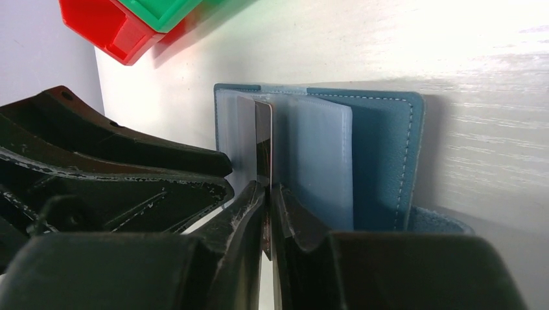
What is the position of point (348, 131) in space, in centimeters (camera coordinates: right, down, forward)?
(2.8, -0.9, 10.6)

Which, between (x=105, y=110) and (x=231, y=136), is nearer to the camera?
(x=231, y=136)

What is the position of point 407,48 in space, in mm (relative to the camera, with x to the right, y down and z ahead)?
(50, -40, 105)

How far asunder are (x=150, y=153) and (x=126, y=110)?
1.080ft

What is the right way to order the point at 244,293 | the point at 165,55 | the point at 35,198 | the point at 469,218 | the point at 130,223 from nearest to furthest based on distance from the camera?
1. the point at 244,293
2. the point at 469,218
3. the point at 35,198
4. the point at 130,223
5. the point at 165,55

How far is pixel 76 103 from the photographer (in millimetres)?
177

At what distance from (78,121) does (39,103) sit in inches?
0.88

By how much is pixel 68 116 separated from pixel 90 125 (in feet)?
0.042

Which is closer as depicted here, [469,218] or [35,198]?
[469,218]

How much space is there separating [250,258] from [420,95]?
0.079 metres

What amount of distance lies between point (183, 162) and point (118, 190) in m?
0.046

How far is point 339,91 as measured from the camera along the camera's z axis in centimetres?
12.6

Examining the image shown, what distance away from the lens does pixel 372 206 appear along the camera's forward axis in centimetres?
11.1

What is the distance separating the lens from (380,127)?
4.09 inches

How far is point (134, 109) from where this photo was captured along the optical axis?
419 millimetres

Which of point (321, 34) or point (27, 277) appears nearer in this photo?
point (27, 277)

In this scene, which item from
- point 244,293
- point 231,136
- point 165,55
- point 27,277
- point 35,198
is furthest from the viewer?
point 165,55

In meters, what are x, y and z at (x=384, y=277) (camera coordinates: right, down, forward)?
(0.012, 0.013, 0.031)

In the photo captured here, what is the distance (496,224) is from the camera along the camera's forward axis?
9.3 centimetres

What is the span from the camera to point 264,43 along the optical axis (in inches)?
6.53

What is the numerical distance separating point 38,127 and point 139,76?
0.235 meters

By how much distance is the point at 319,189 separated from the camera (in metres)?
0.122

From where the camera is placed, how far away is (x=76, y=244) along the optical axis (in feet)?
0.107
